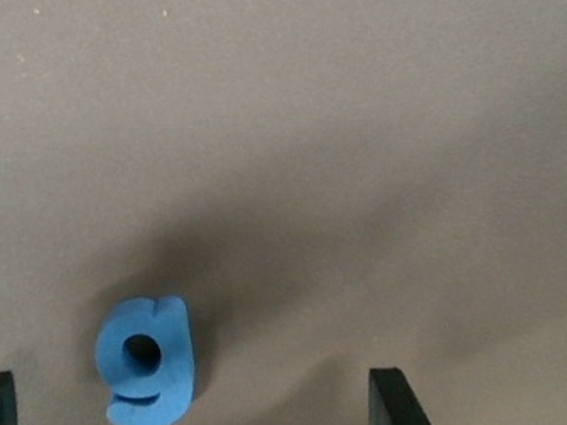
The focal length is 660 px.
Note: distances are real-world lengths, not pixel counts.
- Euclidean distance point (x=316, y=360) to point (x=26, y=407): 7.9 cm.
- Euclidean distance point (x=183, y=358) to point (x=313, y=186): 5.3 cm.
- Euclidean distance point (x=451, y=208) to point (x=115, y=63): 9.0 cm.
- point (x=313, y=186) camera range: 16.2 cm.
